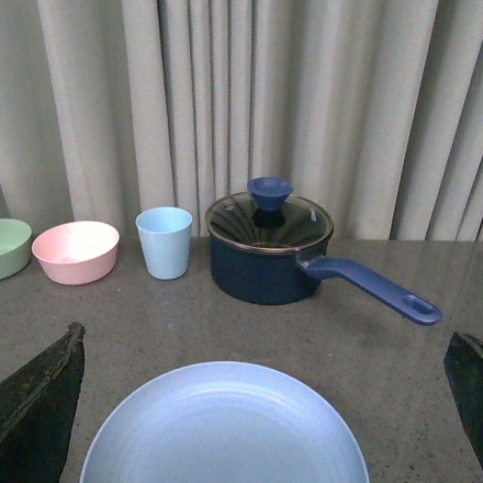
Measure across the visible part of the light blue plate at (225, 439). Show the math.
True size ≈ 21.1 cm
Opposite edges: (97, 433), (351, 433)
Apparent size = 351 - 97 = 254 px
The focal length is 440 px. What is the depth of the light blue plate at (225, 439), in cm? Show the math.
Distance = focal length * true size / apparent size = 440 * 21.1 / 254 = 36.6 cm
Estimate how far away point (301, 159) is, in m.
0.663
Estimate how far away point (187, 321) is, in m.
0.536
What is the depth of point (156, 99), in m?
0.591
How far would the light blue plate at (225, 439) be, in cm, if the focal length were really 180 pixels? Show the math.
Distance = focal length * true size / apparent size = 180 * 21.1 / 254 = 15.0 cm
